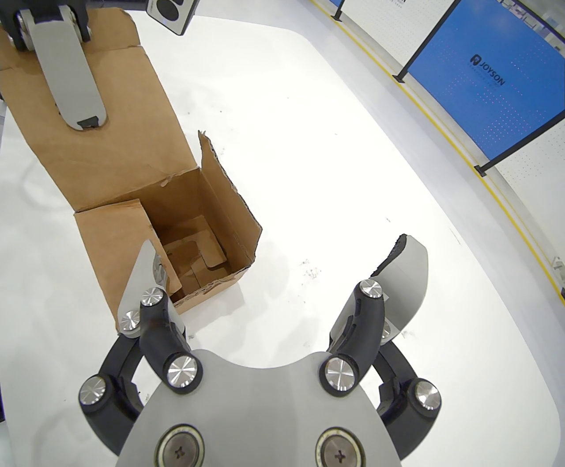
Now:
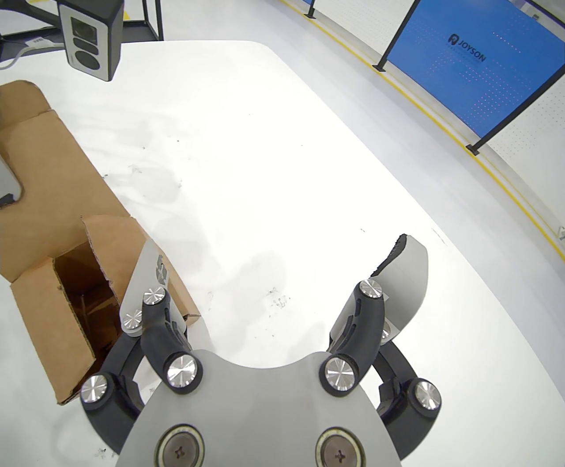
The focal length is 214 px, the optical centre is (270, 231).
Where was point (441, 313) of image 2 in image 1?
[453, 306]
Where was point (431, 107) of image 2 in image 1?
[444, 123]
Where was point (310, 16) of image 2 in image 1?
[337, 18]
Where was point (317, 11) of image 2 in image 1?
[344, 14]
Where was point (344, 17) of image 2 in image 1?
[370, 24]
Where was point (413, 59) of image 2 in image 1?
[433, 74]
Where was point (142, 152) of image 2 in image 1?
[187, 117]
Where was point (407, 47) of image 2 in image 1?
[429, 62]
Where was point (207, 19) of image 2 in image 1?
[235, 7]
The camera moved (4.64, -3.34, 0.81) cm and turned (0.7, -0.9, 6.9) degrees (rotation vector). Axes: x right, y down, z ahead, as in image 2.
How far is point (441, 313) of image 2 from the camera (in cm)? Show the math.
Match in image 1: (453, 306)
Lens distortion: too large to triangulate
Depth ~ 27.1 cm
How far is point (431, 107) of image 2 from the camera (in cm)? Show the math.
Match in image 1: (444, 123)
Lens distortion: too large to triangulate
Depth ~ 211.1 cm
